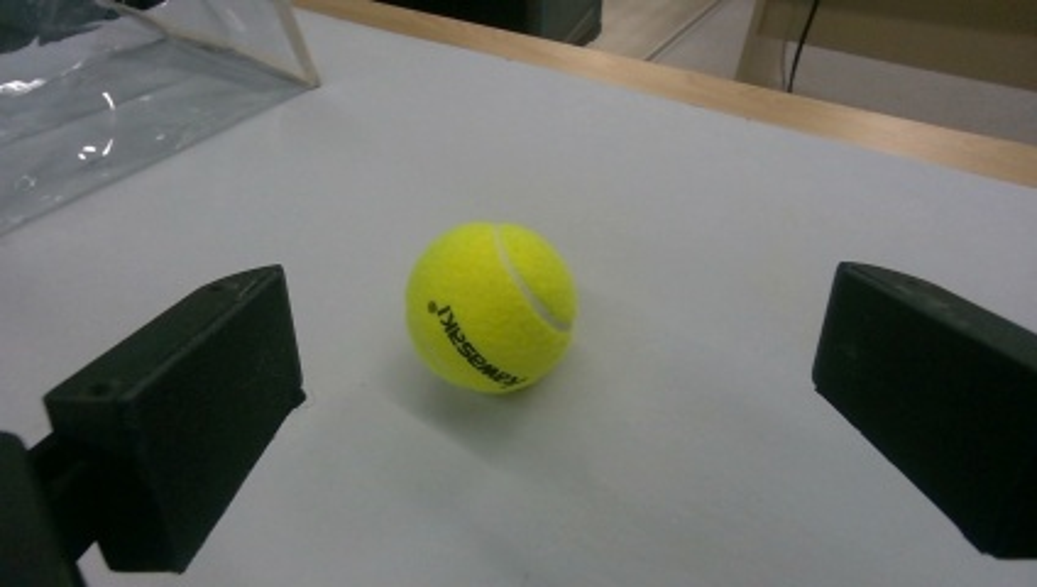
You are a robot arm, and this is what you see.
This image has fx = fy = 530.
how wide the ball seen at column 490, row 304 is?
2.4 inches
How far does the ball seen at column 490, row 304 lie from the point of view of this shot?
7.1 inches
